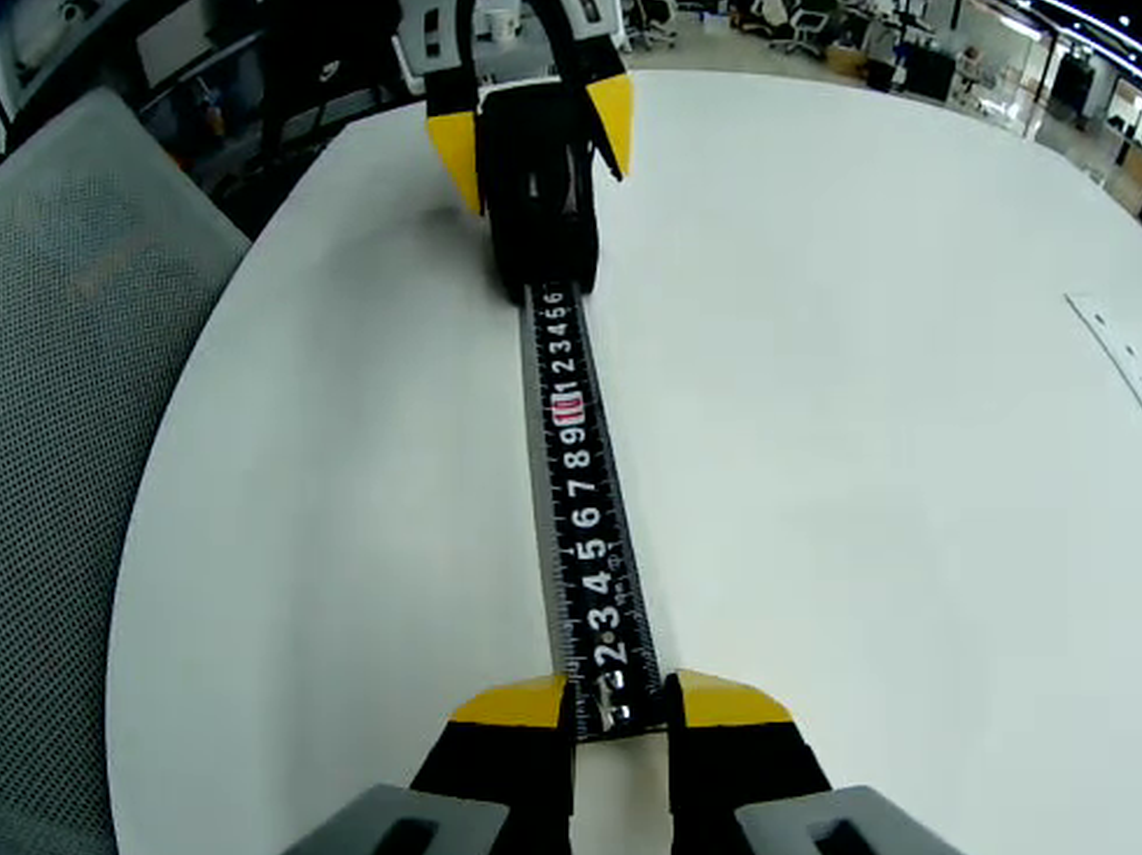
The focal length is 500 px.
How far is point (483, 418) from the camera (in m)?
0.176
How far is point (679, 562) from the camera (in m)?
0.144
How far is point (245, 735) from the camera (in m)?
0.109
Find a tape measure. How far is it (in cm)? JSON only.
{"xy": [604, 644], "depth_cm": 12.1}
